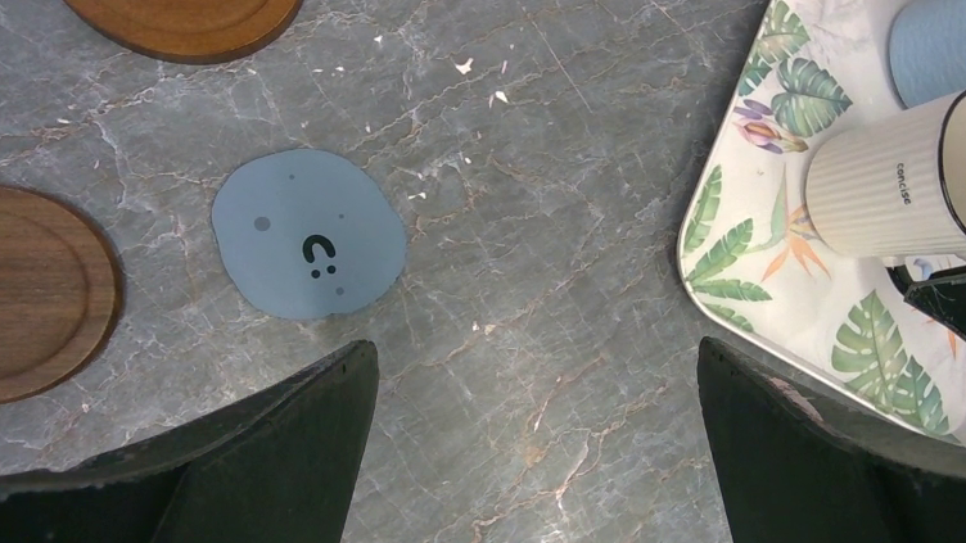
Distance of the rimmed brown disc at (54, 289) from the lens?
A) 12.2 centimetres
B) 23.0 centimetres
B

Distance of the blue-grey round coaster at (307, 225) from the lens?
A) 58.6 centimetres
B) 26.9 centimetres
B

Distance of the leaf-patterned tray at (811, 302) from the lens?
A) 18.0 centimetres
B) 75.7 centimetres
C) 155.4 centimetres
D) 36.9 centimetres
D

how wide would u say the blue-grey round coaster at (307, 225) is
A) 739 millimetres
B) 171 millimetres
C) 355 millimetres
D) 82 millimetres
D

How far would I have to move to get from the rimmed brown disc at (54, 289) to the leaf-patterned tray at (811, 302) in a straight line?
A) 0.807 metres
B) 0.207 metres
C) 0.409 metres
C

